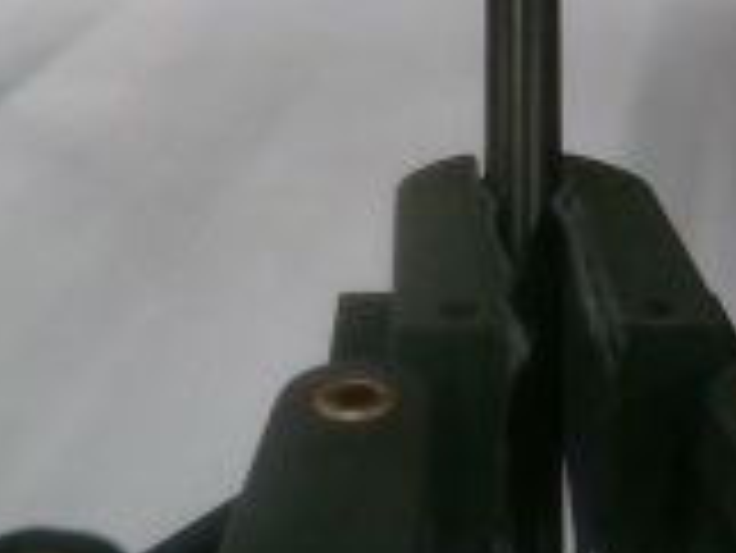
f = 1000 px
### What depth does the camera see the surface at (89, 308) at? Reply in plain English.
Seen from the camera, the surface at (89, 308) lies at a depth of 23.9 cm.

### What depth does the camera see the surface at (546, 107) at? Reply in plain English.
Seen from the camera, the surface at (546, 107) lies at a depth of 9.9 cm.

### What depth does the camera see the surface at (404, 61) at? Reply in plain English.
Seen from the camera, the surface at (404, 61) lies at a depth of 32.3 cm.

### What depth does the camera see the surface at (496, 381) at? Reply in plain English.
Seen from the camera, the surface at (496, 381) lies at a depth of 8.0 cm.

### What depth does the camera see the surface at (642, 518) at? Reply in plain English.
Seen from the camera, the surface at (642, 518) lies at a depth of 8.2 cm.

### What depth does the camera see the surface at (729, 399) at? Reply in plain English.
Seen from the camera, the surface at (729, 399) lies at a depth of 7.1 cm.

